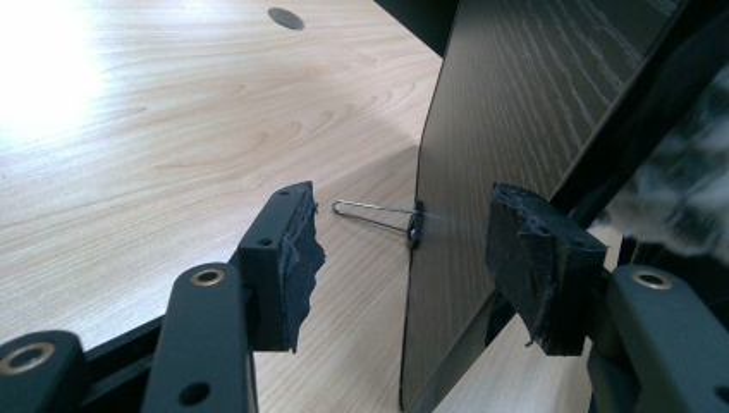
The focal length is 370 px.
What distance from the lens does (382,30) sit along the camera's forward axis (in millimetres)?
598

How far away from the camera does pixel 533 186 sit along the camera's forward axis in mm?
108

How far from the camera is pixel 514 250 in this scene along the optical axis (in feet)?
0.292

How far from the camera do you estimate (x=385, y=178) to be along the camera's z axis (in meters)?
0.368

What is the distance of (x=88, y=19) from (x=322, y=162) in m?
0.239

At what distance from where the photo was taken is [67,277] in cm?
19.8

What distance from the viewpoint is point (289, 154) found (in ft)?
1.084

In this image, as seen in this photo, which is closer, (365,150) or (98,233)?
(98,233)

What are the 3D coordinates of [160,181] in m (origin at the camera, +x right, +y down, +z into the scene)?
(-0.142, -0.017, 0.258)

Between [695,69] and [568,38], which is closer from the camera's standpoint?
[695,69]

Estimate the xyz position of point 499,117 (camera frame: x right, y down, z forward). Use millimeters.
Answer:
(63, -41, 173)

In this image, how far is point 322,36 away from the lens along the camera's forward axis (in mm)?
493

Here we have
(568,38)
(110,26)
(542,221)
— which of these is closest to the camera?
(542,221)

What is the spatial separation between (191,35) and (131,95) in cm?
11.9

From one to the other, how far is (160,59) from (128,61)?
0.090 ft

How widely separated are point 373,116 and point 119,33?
10.04 inches

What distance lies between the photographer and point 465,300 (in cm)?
16.2

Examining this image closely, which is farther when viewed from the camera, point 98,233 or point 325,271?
point 325,271

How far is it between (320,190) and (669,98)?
266 mm

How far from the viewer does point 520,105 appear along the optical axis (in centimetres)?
14.6

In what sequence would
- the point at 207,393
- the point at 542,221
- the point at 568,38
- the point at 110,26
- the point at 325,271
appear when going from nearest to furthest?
the point at 207,393
the point at 542,221
the point at 568,38
the point at 325,271
the point at 110,26

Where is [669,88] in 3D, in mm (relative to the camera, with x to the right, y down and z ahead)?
(58, -22, 71)

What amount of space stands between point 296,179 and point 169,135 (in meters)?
0.103
